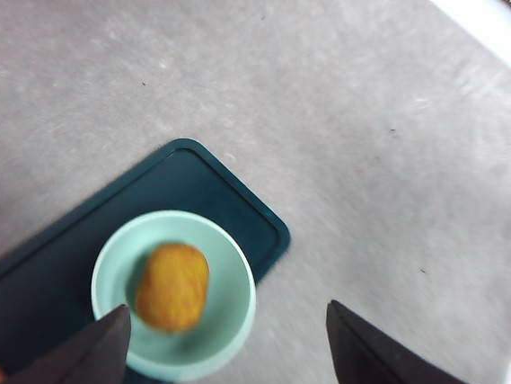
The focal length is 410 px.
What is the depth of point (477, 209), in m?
0.530
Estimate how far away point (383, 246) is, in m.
0.455
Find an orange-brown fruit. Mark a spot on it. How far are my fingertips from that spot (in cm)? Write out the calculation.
Where the fingertips would meet: at (233, 314), depth ≈ 12.3 cm
Orange-brown fruit: at (171, 286), depth ≈ 30.8 cm
Forward = object depth - fingertip depth = 30.8 - 12.3 = 18.5 cm
Right of the fingertips ≈ -4.6 cm
Down from the fingertips ≈ 2.3 cm
Distance = √(forward² + right² + down²) = √(18.5² + (-4.6)² + 2.3²) = 19.2 cm
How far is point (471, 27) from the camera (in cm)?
75.3
